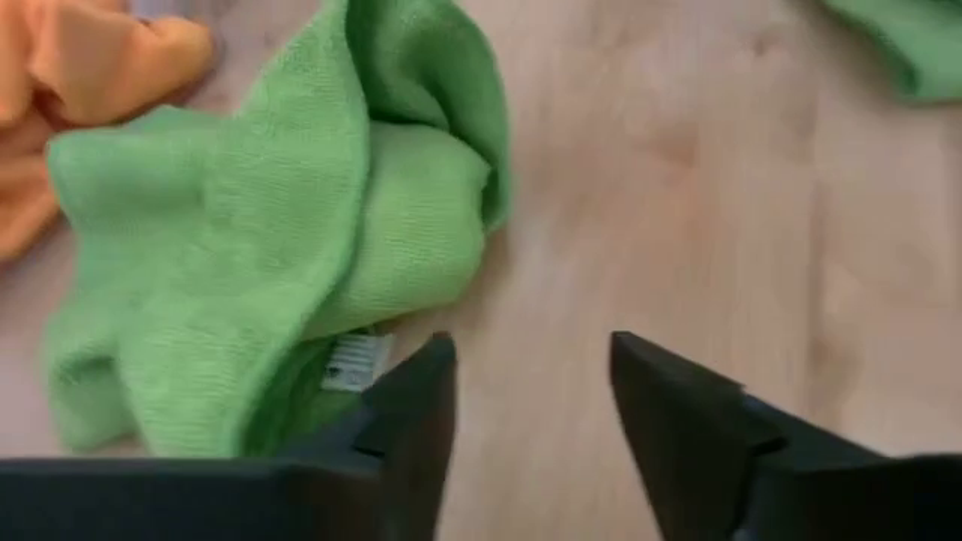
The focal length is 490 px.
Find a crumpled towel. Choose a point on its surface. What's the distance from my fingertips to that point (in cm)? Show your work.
Where the fingertips would meet: pixel (530, 360), depth ≈ 11.0 cm
Crumpled towel: pixel (272, 256), depth ≈ 14.6 cm
Forward = object depth - fingertip depth = 14.6 - 11.0 = 3.6 cm
Right of the fingertips ≈ -7.4 cm
Down from the fingertips ≈ -2.5 cm
Total distance = sqrt(forward^2 + right^2 + down^2) = sqrt(3.6^2 + (-7.4)^2 + (-2.5)^2) = 8.6 cm
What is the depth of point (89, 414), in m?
0.148
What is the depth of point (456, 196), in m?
0.164
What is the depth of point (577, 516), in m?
0.145
